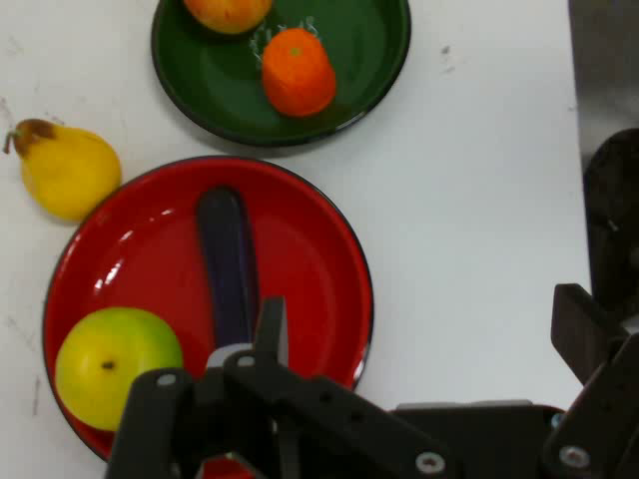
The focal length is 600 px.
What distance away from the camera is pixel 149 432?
112 millimetres

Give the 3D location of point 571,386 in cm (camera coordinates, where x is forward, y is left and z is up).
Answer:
(43.1, -17.8, -10.5)

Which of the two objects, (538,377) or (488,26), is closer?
(538,377)

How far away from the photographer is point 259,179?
0.463 metres

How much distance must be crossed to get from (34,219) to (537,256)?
0.401 metres

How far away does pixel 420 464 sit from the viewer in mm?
94

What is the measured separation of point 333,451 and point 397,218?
0.378 m

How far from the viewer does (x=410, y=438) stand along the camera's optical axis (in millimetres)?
100

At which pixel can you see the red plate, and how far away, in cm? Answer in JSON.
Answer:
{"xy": [300, 258], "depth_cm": 46.7}

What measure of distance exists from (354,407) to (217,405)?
36 mm

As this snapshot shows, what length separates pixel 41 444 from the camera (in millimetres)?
444

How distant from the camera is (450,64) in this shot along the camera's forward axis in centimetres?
51.2

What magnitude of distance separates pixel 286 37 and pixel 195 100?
0.093 meters

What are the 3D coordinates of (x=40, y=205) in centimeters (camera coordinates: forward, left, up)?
(49.8, 22.8, 2.8)

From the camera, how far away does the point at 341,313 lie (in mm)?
449

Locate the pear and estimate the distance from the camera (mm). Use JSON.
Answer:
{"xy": [65, 170], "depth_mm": 450}

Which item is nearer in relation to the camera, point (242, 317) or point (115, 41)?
point (242, 317)

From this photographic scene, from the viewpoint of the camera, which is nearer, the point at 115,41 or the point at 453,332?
the point at 453,332

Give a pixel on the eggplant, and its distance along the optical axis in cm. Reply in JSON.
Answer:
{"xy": [227, 265], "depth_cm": 44.4}

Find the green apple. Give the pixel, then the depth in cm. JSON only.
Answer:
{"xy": [115, 363], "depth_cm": 39.3}

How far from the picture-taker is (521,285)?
0.454m
